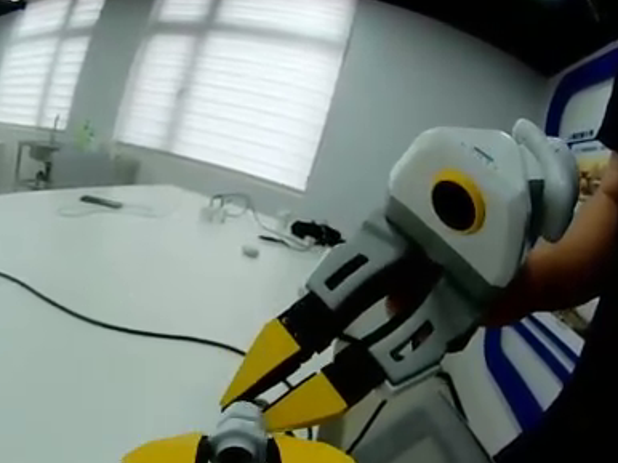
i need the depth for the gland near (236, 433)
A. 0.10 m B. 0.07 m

A

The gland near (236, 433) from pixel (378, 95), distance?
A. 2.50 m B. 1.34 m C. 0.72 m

A

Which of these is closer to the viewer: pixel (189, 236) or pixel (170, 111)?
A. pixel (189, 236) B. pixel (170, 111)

A

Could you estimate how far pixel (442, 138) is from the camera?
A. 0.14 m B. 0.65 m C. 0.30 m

A

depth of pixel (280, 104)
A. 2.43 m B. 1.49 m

A

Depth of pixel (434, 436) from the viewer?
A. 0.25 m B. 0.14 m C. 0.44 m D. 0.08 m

A

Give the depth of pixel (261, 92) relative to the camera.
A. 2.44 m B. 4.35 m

A

